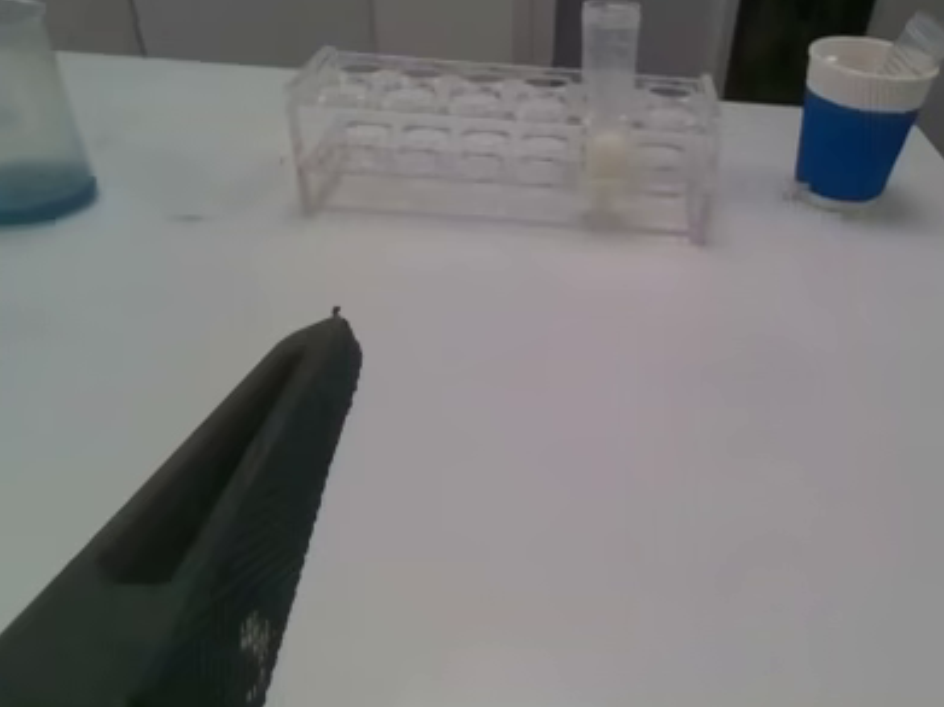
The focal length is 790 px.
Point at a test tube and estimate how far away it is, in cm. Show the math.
Location: (925, 42)
Edges: (904, 74), (940, 22)
Size in the image = √((940 - 904)² + (74 - 22)²) = 63 px
Real size ≈ 3.6 cm
Depth = focal length · real size / size in the image = 790 · 3.6 / 63 = 45.1 cm
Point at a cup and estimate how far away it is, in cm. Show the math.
Location: (863, 102)
Edges: (811, 197), (883, 39)
Size in the image = √((883 - 811)² + (197 - 39)²) = 174 px
Real size ≈ 10.6 cm
Depth = focal length · real size / size in the image = 790 · 10.6 / 174 = 48.1 cm
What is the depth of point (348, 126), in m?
0.455
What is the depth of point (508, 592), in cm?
26.5
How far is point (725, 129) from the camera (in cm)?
60.0
